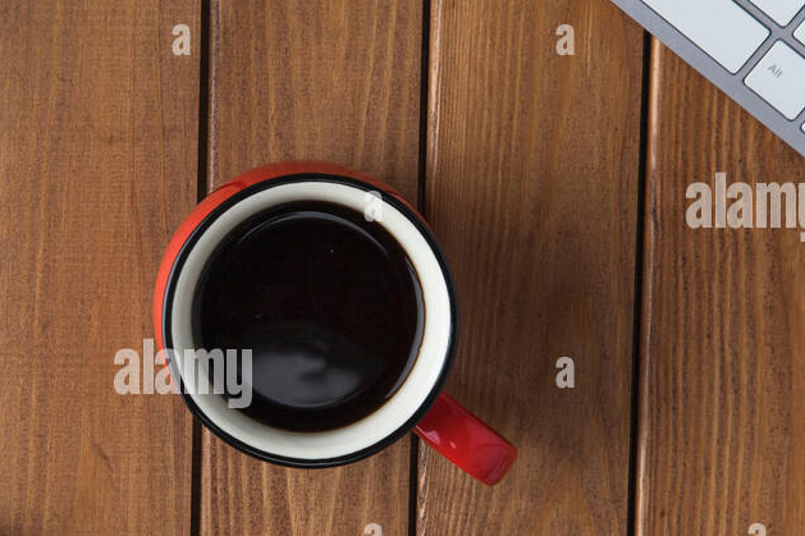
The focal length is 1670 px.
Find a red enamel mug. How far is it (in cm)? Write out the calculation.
Pixel: (259, 279)
Endpoints: (184, 219), (498, 479)
Size in the image = sqrt((498 - 184)^2 + (479 - 219)^2) = 408 px
Physical size ≈ 12.1 cm
Depth = focal length * physical size / size in the image = 1670 * 12.1 / 408 = 49.5 cm
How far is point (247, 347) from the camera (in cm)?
50.6
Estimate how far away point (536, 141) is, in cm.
54.6
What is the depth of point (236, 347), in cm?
50.6
